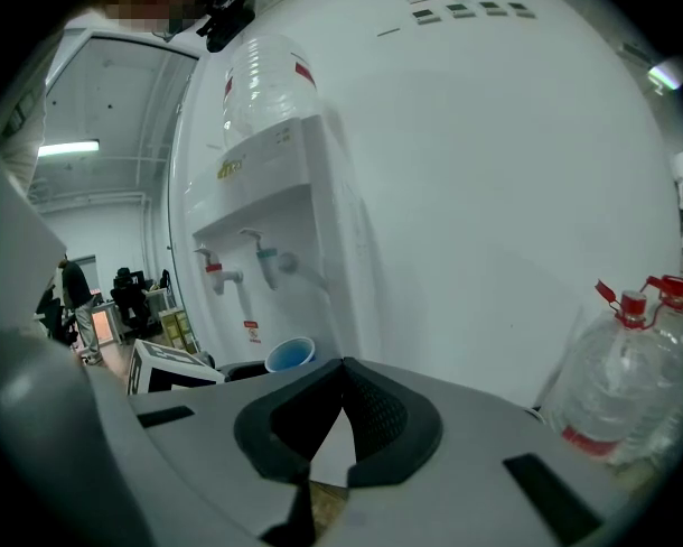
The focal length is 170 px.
Input: Which is closer to where the photo was taken from, the spot at pixel (431, 363) or the spot at pixel (404, 129)?
A) the spot at pixel (431, 363)
B) the spot at pixel (404, 129)
Output: B
Input: What's the depth to the spot at pixel (394, 272)?
A) 43.6 centimetres
B) 24.0 centimetres
Output: A
Input: Please identify which of the spot at pixel (439, 290) and the spot at pixel (288, 129) is nearest the camera.
A) the spot at pixel (439, 290)
B) the spot at pixel (288, 129)
Output: B
